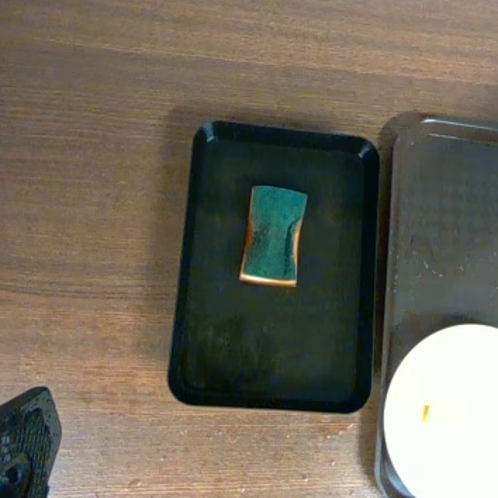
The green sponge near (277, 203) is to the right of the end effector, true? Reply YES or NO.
NO
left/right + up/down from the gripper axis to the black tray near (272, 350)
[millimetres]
In the end effector's frame, pointing the fingers straight at the black tray near (272, 350) calls for a shift of 16 millimetres left and 222 millimetres down.
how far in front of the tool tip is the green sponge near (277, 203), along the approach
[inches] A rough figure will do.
Approximately 14 inches.
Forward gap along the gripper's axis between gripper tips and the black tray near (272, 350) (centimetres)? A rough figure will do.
The black tray near (272, 350) is 30 centimetres ahead.
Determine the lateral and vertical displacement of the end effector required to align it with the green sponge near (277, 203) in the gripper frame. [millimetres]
It's 11 millimetres left and 88 millimetres down in the gripper's frame.
